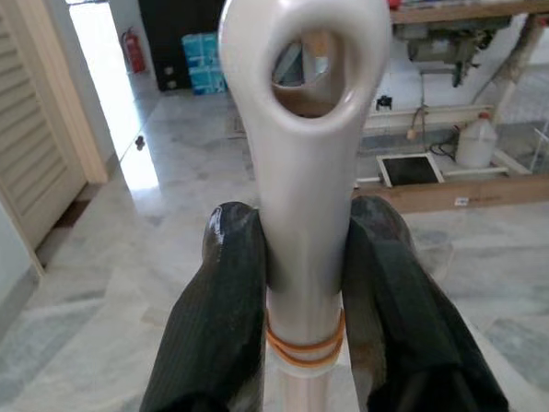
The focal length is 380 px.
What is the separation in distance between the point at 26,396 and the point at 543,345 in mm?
1257

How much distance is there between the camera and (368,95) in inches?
2.60

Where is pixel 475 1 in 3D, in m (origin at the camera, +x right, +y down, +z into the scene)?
(0.694, -0.705, 1.291)

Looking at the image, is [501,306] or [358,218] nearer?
[358,218]

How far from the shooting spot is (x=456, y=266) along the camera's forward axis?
1174 millimetres

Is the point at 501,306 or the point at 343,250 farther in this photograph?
the point at 501,306

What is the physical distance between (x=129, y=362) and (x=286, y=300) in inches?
39.81

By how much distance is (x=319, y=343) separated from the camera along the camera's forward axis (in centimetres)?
10.8

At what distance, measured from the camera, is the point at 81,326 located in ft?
3.501

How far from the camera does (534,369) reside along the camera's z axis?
0.877 m

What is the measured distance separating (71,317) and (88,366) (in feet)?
0.677

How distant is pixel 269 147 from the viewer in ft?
0.227

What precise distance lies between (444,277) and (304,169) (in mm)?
1200

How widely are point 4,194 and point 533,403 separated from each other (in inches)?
58.97

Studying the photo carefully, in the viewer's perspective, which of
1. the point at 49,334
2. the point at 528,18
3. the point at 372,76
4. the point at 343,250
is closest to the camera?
the point at 372,76

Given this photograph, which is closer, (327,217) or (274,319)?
(327,217)

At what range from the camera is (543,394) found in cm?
83.2

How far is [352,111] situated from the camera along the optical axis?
0.066m

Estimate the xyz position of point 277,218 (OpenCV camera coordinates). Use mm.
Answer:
(1, 3, 80)

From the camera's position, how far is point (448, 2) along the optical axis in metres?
1.321

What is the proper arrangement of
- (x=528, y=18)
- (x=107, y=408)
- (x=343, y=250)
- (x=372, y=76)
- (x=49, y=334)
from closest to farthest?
(x=372, y=76)
(x=343, y=250)
(x=107, y=408)
(x=49, y=334)
(x=528, y=18)

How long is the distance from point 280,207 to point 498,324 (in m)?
1.116

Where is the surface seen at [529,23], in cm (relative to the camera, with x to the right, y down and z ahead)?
(92.4, -66.2, 136.1)
